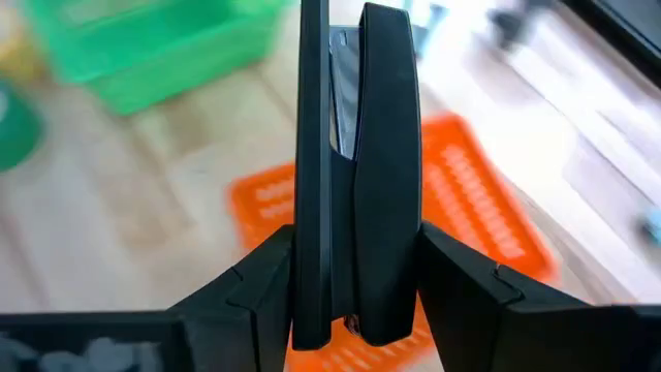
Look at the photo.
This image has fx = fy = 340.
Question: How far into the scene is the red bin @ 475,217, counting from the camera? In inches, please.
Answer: around 8.1 in

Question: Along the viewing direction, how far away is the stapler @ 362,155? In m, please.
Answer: around 0.102 m

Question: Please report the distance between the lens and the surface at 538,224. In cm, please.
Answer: around 25.6 cm

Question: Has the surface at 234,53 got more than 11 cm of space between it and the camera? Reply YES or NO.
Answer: YES

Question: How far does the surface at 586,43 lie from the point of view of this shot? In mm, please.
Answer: around 351 mm

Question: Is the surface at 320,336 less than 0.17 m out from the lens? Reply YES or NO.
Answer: YES

